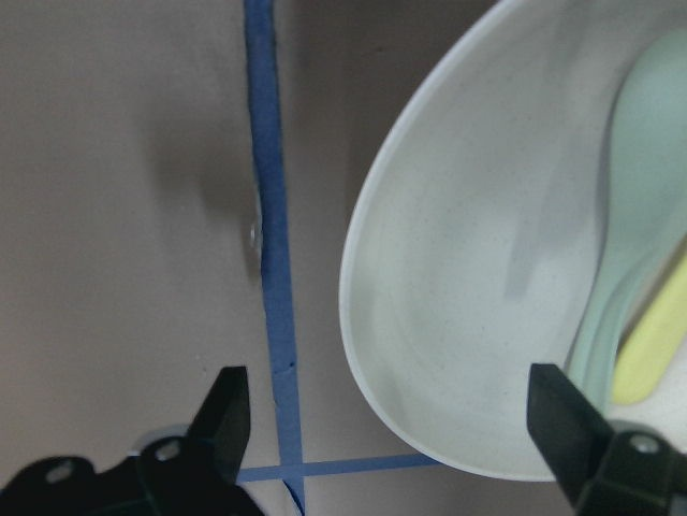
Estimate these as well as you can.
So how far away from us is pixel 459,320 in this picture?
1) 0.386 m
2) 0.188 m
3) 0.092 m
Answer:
2
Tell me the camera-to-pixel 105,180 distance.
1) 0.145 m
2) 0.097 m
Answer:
1
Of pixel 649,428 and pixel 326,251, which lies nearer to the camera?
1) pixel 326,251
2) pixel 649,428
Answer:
1
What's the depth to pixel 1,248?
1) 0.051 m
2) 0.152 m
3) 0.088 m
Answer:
2
